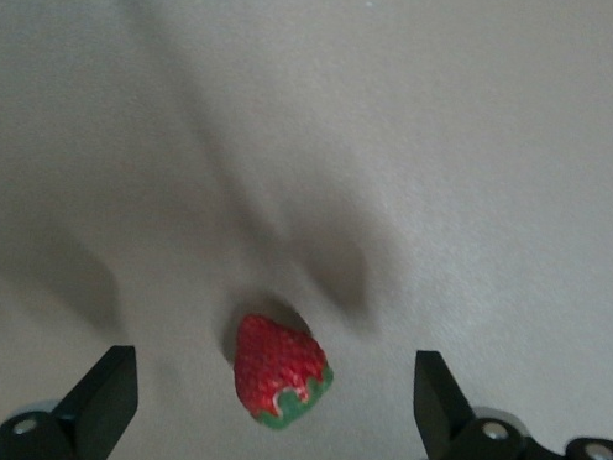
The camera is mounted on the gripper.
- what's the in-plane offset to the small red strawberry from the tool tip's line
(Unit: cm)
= right by 0.2 and up by 0.7
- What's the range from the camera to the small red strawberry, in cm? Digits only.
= 15.3
